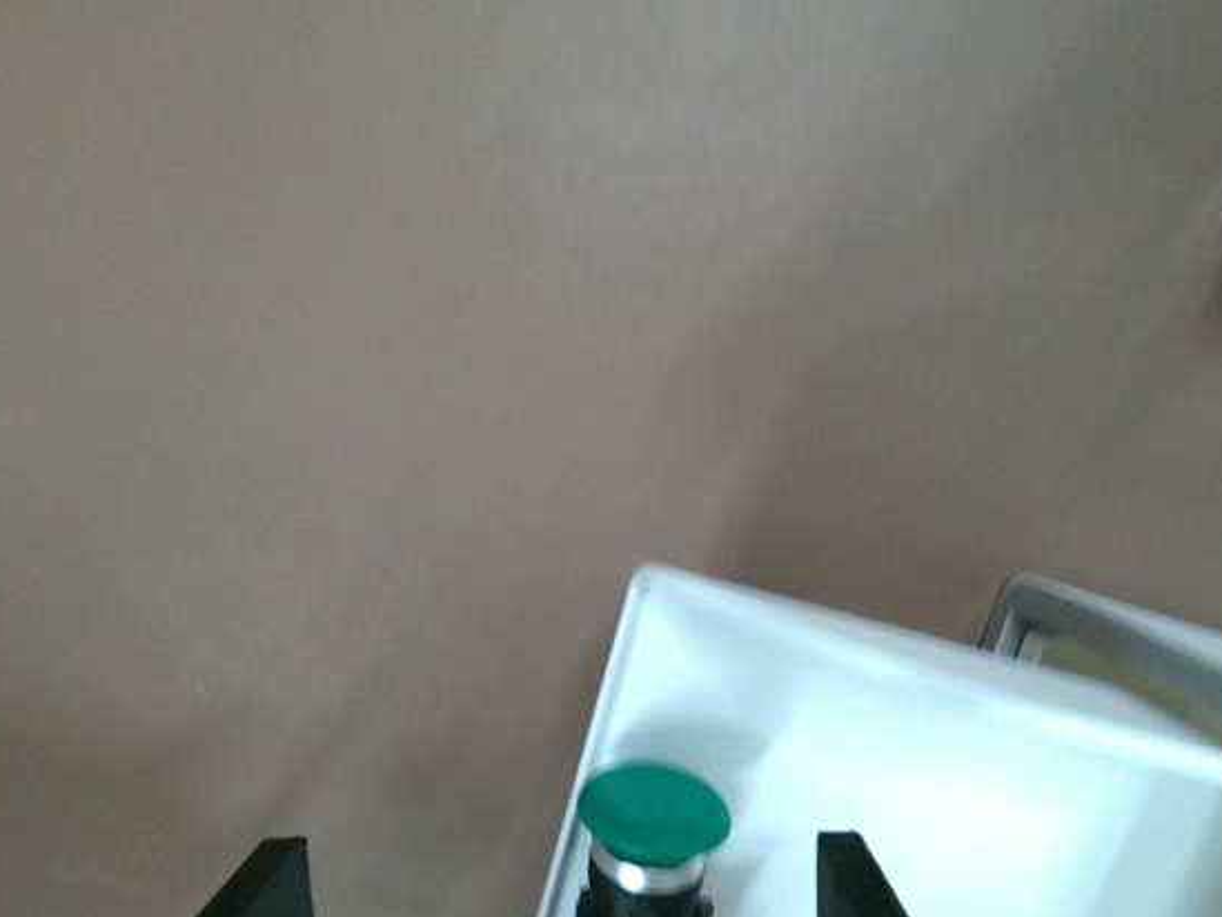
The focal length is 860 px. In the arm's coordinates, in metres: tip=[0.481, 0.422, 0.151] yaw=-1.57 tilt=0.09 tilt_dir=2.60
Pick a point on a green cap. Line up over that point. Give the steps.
Green cap: at (651, 811)
Where the gripper would land: (605, 619)
Gap right in the image ~ 0.016 m
Gap up in the image ~ -0.017 m
Image right, in the arm's axes = (cos(yaw), sin(yaw)) = (cos(-1.57), sin(-1.57)) = (0.001, -1.000)
Image up, in the arm's axes = (-sin(yaw), cos(yaw)) = (1.000, 0.001)
Move = gap right * image right + gap up * image up = 0.016 * (0.001, -1.000) + (-0.017) * (1.000, 0.001) = (-0.017, -0.016) m
New position = tip + move = (0.481, 0.422) + (-0.017, -0.016) = (0.464, 0.406) m
Length of the move = sqrt((-0.017)**2 + (-0.016)**2) = 0.023 m
Lined up before moving (within 0.02 m)? 0.023 >= 0.02, so no
